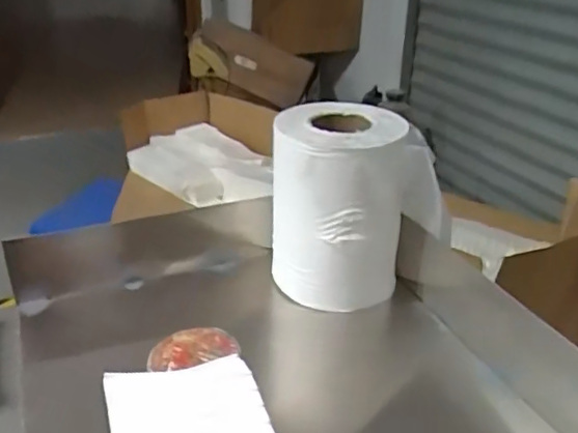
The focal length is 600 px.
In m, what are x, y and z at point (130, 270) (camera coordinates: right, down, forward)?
(-0.221, 0.076, 0.841)

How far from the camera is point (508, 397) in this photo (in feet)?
2.10

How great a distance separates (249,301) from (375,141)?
1.058 feet

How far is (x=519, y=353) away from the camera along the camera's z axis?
0.64m

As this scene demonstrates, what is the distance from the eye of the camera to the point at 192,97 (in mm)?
2612

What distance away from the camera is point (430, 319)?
783mm

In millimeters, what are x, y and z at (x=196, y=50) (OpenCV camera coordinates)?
(-359, -648, 2347)

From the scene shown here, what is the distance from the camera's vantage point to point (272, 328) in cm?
85.5

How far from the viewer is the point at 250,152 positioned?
2.30 meters

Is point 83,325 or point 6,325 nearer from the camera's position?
point 83,325

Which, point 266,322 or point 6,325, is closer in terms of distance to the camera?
point 266,322

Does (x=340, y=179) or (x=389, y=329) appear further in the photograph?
(x=389, y=329)

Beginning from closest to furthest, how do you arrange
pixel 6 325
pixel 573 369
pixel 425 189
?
pixel 573 369, pixel 425 189, pixel 6 325

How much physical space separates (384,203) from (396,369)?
229 millimetres

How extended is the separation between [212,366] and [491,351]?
13.38 inches

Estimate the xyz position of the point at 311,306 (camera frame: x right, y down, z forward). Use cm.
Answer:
(3.0, 12.0, 80.3)

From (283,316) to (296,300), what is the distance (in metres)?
0.04

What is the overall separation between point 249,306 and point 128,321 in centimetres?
23.3

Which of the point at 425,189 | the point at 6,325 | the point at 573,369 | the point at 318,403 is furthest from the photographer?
the point at 6,325

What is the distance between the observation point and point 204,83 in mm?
2571

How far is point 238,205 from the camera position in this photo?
870mm

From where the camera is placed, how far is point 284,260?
782 mm

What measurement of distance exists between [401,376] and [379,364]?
0.107 ft
